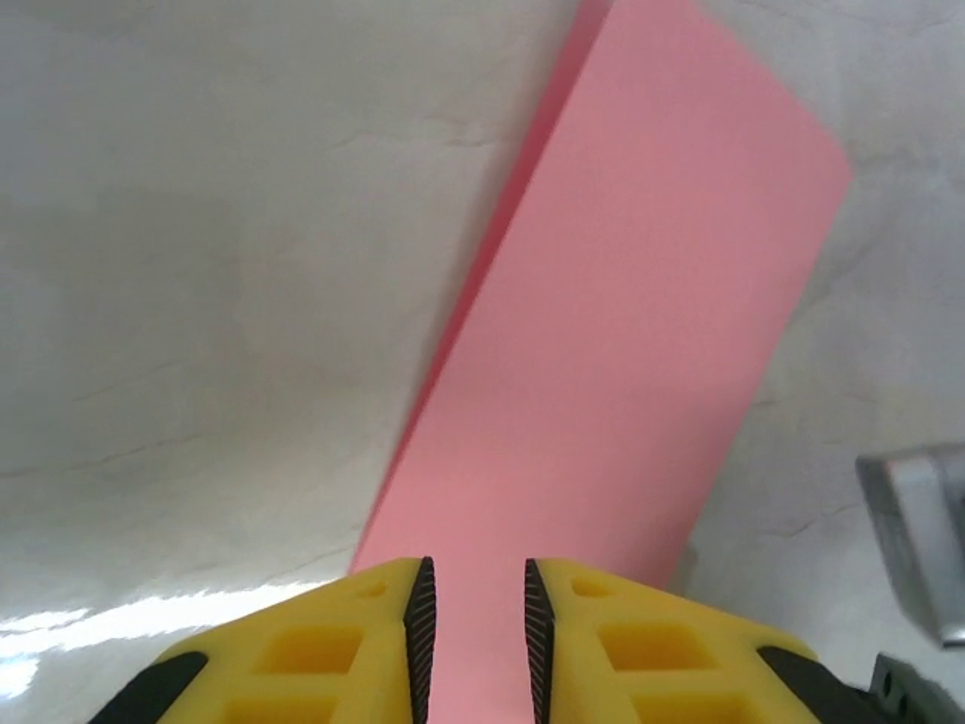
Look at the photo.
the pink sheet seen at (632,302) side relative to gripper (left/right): right
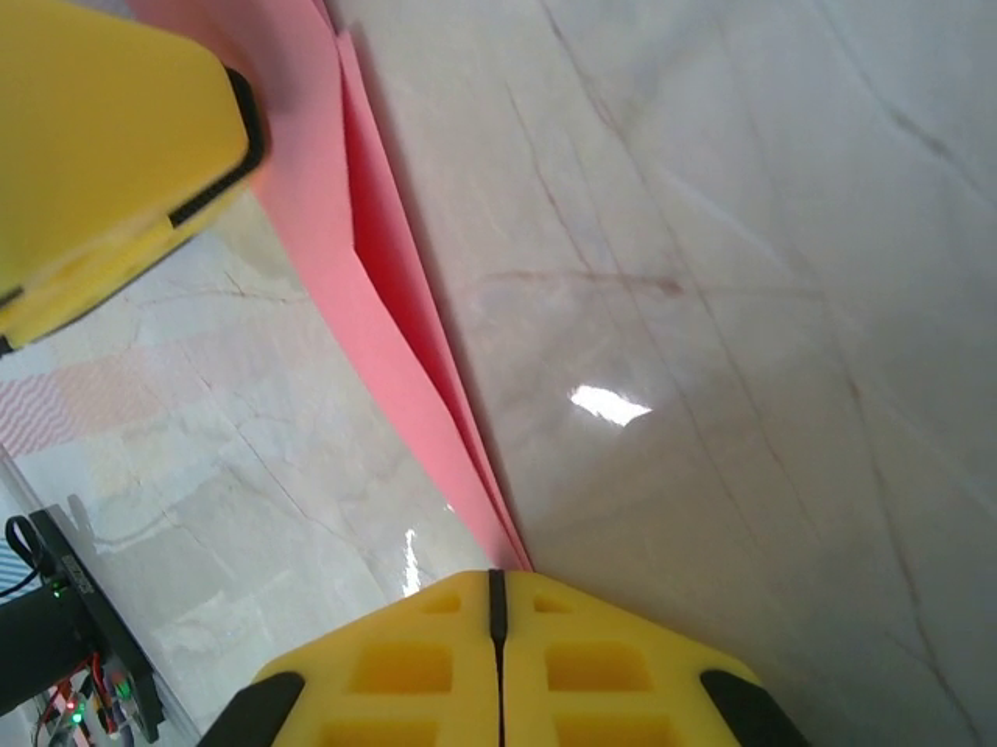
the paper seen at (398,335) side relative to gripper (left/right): left
